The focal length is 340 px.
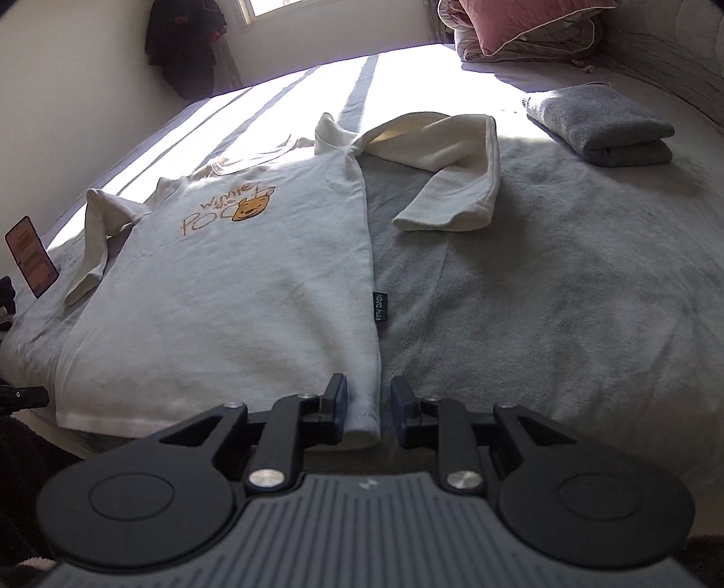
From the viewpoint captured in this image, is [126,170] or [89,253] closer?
[89,253]

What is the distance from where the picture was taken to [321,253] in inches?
10.34

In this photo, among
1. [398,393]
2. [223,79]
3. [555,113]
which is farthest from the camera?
[223,79]

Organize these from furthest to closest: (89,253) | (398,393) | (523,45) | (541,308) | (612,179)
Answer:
(523,45) → (89,253) → (612,179) → (541,308) → (398,393)

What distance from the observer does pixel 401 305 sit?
0.692 ft

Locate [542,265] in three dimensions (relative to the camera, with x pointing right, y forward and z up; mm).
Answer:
(120, 205, 24)

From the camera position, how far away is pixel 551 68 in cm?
61.7

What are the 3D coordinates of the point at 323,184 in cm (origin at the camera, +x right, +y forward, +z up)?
(-4.6, 34.6, 12.5)

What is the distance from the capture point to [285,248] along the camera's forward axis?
0.270m

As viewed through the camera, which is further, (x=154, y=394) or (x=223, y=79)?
(x=223, y=79)

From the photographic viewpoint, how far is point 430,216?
10.04 inches

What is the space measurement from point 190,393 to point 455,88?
26.61 inches

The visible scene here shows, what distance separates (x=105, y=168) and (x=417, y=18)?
235.6cm

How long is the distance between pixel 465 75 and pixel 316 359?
0.773 metres

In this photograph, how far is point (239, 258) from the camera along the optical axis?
0.867 ft

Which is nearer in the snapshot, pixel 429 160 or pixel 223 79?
pixel 429 160

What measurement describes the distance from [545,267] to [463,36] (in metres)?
1.013

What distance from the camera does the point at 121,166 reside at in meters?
0.988

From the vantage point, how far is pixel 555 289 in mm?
188

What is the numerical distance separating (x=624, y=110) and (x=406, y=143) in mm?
289

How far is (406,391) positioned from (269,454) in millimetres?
62

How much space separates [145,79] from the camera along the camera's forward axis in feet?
5.447

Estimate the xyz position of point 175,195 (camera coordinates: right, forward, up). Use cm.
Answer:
(-30.2, 45.4, 16.6)
